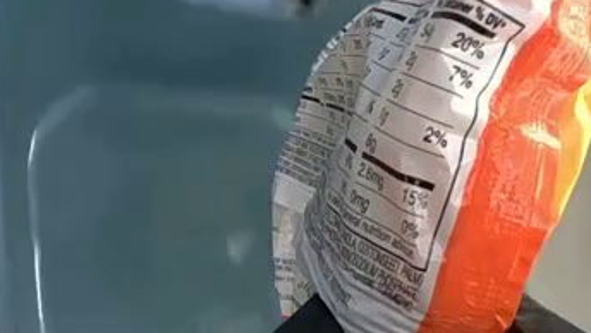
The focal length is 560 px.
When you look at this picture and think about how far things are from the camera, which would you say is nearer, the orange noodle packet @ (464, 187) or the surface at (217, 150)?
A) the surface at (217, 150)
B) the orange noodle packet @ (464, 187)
B
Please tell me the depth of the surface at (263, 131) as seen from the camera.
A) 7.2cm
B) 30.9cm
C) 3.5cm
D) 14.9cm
B
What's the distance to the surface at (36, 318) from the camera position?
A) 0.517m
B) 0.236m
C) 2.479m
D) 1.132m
B
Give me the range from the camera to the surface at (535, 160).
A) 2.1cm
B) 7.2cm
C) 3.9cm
B
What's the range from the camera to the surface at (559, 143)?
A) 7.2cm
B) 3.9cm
A
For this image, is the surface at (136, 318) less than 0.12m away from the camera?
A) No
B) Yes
A
